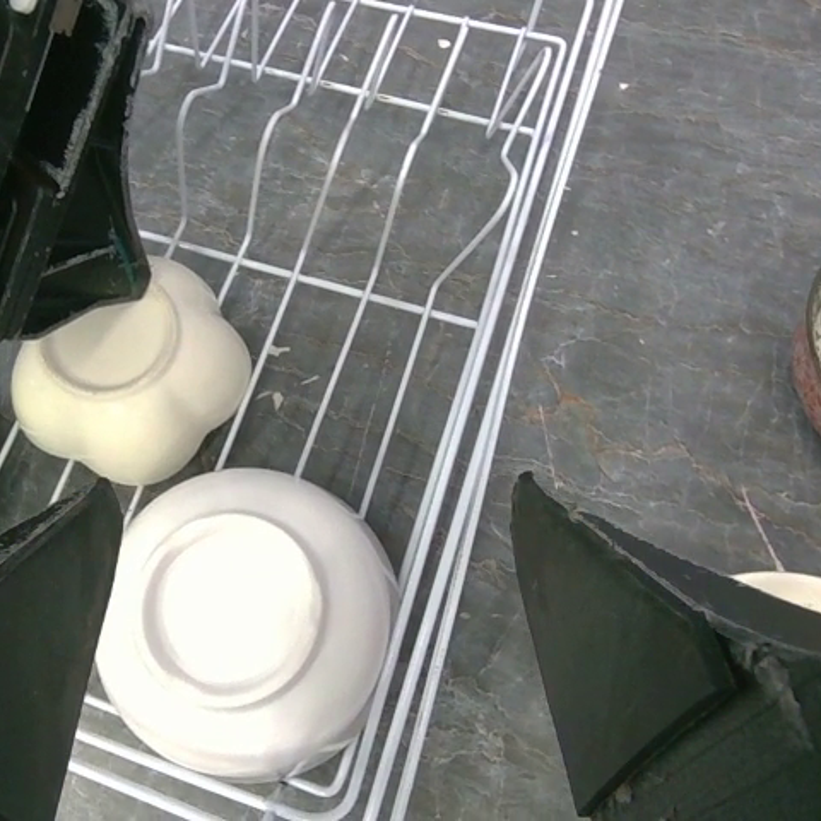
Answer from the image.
**In terms of the image's left and right, which way does the white bowl at (252, 606) go to reach the dish rack at (377, 329)?
(a) right
(b) left**
(a)

**Suppose the white bowl at (252, 606) doesn't move. Would the dish rack at (377, 329) have to travel farther from the camera or closer to the camera to reach it?
(a) closer
(b) farther**
(a)

**To bring the white bowl at (252, 606) over to the dish rack at (377, 329), does the robot need to move it down or up in the image?
(a) up
(b) down**
(a)

